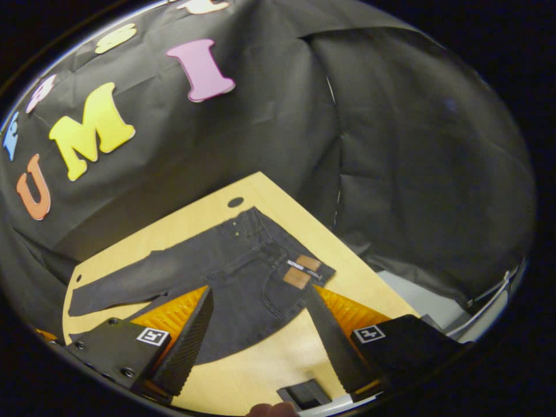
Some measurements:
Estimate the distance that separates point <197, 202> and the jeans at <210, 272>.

Approx. 41.5cm.

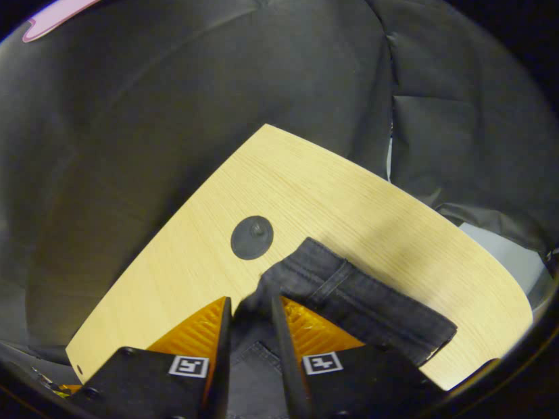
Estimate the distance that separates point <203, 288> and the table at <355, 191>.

Approx. 21.6cm.

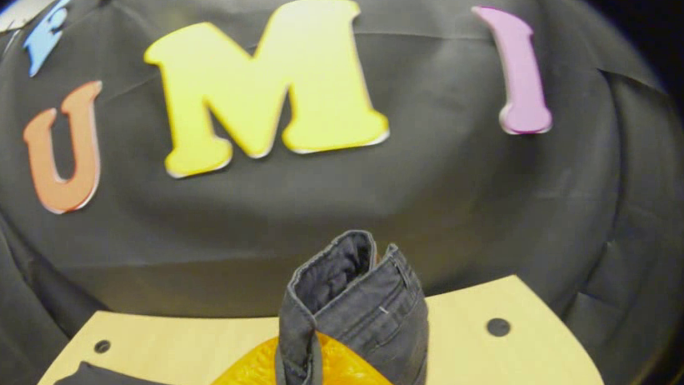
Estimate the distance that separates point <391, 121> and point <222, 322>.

Approx. 55.3cm.

